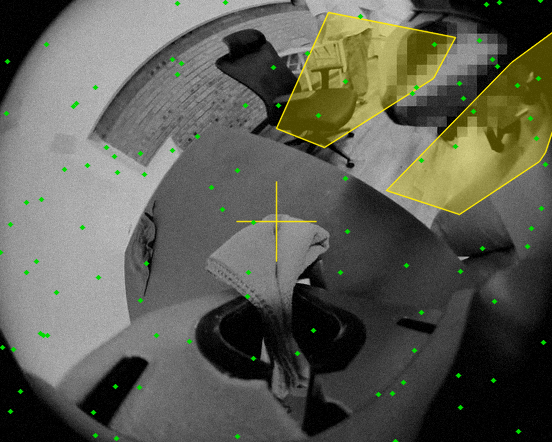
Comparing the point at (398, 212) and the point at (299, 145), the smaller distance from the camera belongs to the point at (398, 212).
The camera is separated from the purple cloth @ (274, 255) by 9.9 cm.
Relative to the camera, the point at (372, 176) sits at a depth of 84.6 cm.
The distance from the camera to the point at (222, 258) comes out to 8.2 cm.
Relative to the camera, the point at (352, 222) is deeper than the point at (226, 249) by 4.0 cm.
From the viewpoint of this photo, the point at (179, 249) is 23.0 cm away.
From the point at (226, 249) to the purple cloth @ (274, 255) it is 3.7 cm.
